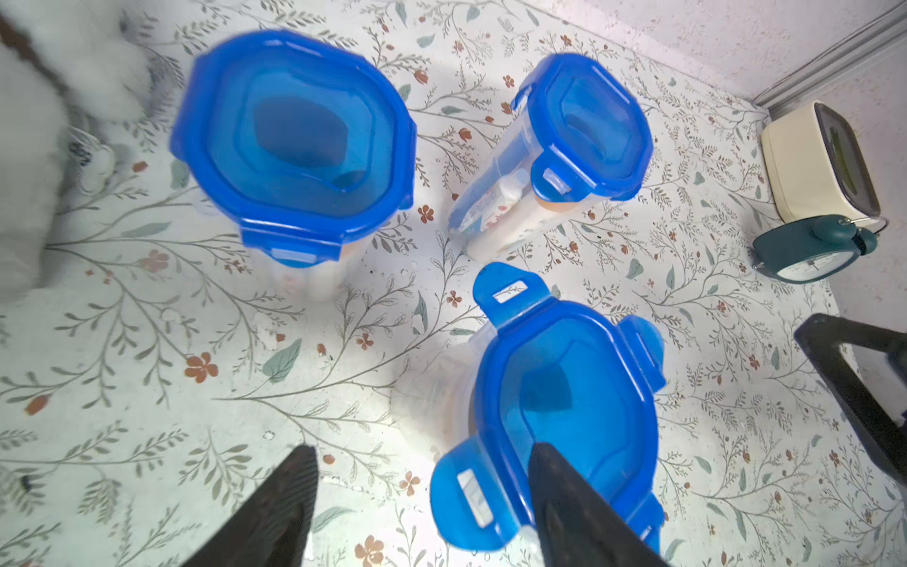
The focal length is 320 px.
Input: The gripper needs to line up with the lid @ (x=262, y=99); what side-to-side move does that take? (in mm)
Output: 66 mm to the left
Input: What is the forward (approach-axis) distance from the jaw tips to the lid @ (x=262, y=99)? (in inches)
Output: 3.1 in
